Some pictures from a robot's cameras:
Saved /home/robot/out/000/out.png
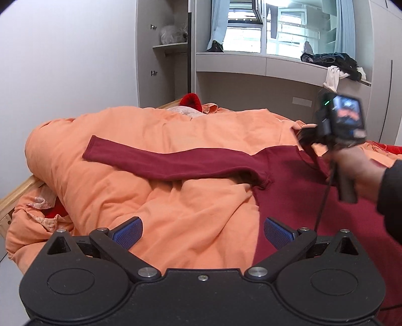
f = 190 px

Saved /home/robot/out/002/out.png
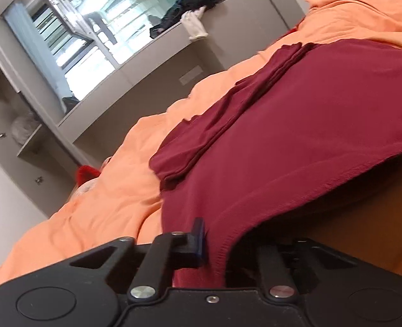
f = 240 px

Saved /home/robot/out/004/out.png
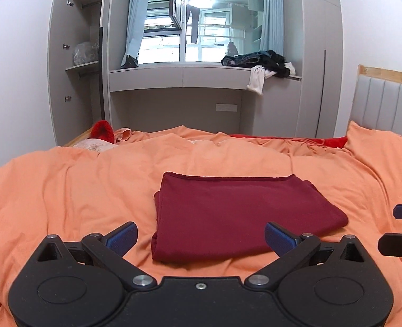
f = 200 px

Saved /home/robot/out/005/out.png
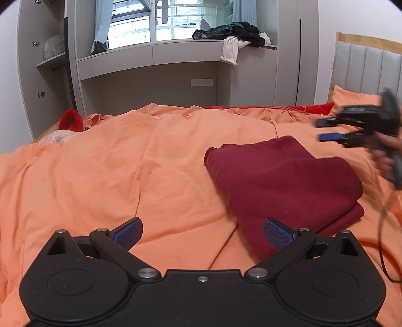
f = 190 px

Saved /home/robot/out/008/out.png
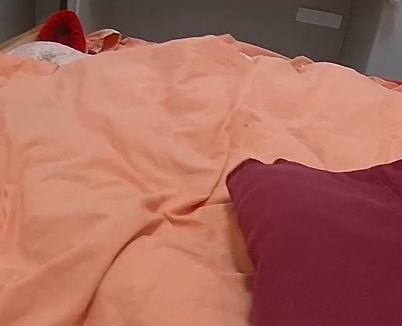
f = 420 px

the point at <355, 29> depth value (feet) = 7.0
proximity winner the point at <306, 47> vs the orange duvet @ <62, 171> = orange duvet @ <62, 171>
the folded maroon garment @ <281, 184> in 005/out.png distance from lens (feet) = 0.8
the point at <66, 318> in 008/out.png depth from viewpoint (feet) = 0.9
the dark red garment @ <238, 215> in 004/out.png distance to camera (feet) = 1.3
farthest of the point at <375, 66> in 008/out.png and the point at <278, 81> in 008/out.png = point at <375, 66> in 008/out.png
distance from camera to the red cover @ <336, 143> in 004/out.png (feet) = 4.3
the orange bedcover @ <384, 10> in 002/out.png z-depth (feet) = 1.2
